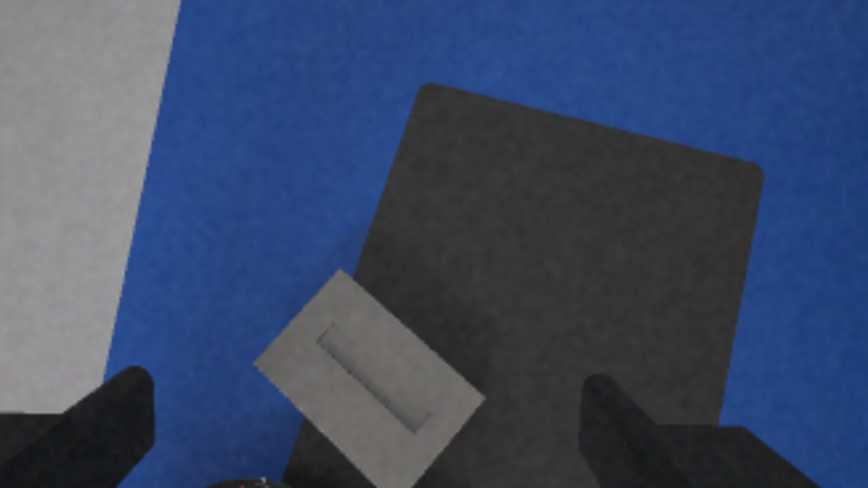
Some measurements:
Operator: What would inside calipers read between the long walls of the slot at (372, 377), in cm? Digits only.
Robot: 1.7
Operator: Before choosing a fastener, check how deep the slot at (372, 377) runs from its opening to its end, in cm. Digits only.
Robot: 0.6
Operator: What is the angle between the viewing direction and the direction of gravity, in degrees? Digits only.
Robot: 14
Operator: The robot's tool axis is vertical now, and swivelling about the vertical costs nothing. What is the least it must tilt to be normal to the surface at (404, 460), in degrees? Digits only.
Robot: 0
